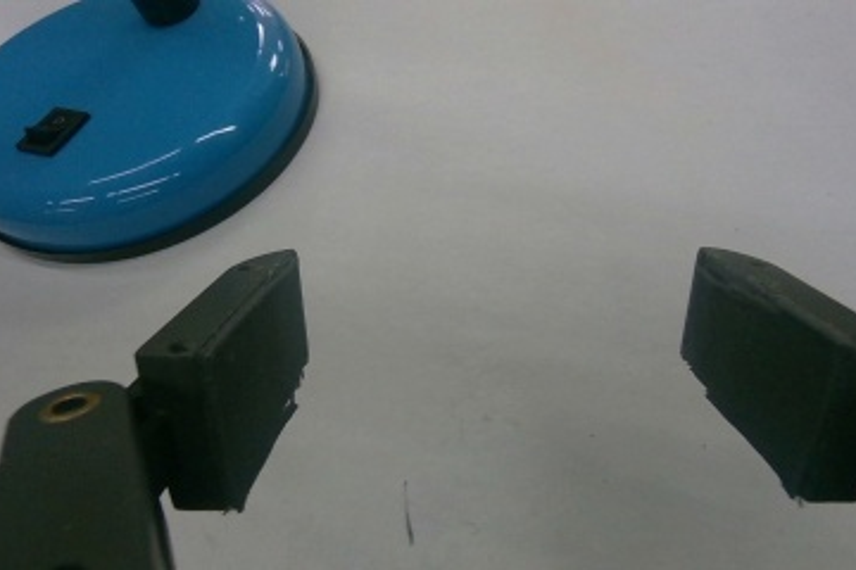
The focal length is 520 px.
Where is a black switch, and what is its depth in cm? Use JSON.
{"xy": [48, 136], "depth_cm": 17.2}
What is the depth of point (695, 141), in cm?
18.3
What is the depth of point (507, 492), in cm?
12.8
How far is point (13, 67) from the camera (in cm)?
19.9
